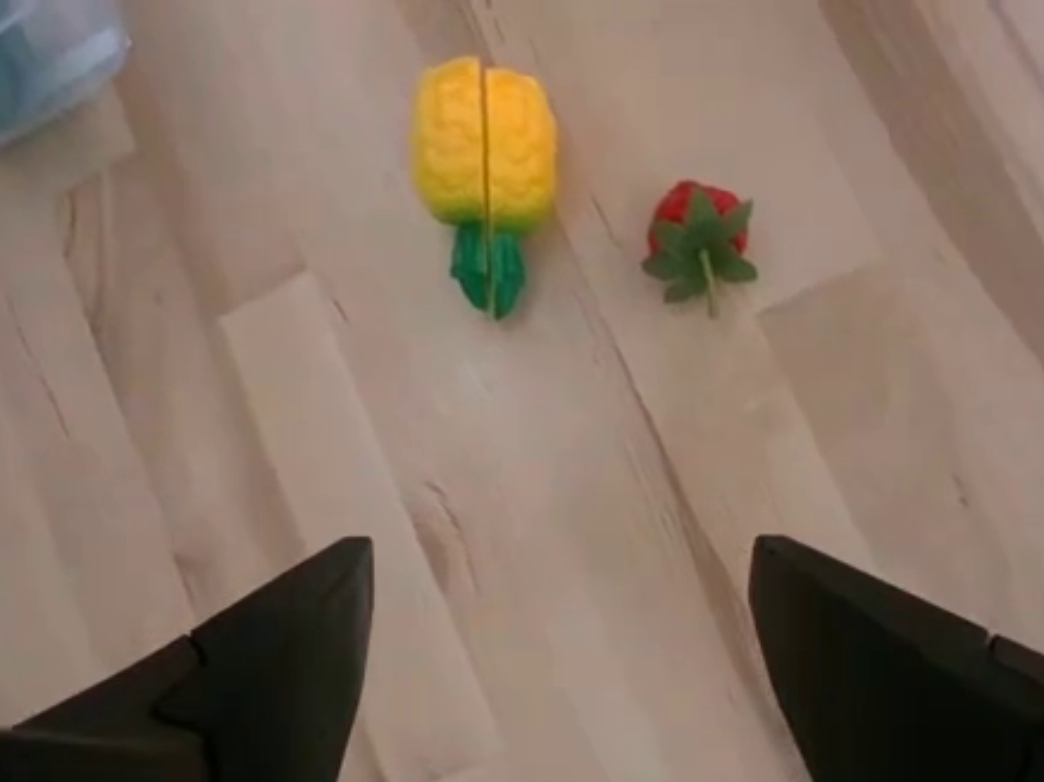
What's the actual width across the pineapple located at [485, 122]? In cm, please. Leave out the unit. 4.4
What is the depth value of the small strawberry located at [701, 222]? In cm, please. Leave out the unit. 23.9
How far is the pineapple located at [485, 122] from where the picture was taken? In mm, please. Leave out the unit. 239
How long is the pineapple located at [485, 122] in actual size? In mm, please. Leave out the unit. 75
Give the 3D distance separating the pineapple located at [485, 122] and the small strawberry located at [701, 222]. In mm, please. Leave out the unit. 74
